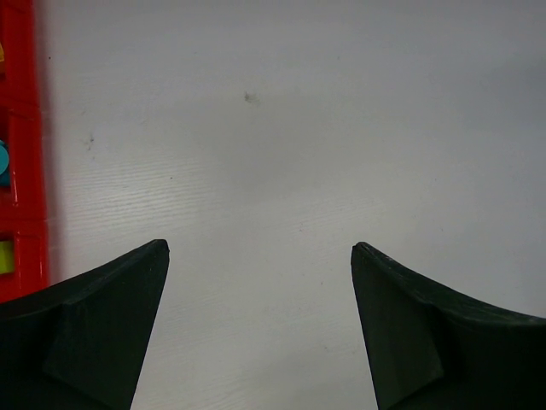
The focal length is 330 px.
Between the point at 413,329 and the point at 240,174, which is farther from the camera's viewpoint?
the point at 240,174

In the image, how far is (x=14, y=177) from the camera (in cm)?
31.3

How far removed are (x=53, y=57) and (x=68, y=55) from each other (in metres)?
0.016

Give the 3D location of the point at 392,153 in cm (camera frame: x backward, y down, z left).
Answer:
(-44.3, -7.6, -16.3)

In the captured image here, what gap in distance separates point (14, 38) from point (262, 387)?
0.449m

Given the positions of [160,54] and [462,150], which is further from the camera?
[462,150]

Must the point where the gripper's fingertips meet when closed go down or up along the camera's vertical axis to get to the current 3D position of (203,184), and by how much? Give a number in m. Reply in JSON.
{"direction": "up", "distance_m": 0.046}

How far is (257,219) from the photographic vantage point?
1.295 feet

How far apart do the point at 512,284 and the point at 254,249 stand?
1.155 ft

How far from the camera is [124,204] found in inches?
14.56

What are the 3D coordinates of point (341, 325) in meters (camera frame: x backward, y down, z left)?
(-0.392, 0.136, -0.085)

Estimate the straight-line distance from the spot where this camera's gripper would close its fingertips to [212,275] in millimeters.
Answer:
239

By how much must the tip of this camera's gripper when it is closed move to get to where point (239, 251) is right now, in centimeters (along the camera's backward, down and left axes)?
(-23.5, 3.0, 2.9)

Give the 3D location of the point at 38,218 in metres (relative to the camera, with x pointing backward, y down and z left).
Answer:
(-0.323, 0.008, 0.226)

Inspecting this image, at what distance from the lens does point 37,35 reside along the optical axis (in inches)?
15.11

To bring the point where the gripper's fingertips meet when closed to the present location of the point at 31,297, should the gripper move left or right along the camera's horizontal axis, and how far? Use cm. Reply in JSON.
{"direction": "left", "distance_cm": 5.5}

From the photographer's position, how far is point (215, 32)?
1.399ft

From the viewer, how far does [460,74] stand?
48.7cm

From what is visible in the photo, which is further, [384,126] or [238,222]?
[384,126]

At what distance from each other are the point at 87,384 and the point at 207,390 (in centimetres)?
30.7

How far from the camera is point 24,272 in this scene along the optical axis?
0.303 m

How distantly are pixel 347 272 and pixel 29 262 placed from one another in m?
0.334

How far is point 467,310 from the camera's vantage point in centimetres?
7.4

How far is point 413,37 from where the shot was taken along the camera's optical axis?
48.3 cm

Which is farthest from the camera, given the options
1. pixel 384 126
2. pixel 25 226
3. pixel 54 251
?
pixel 384 126

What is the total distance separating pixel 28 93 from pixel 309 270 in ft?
1.166

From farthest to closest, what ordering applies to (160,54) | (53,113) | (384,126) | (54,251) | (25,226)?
1. (384,126)
2. (160,54)
3. (53,113)
4. (54,251)
5. (25,226)
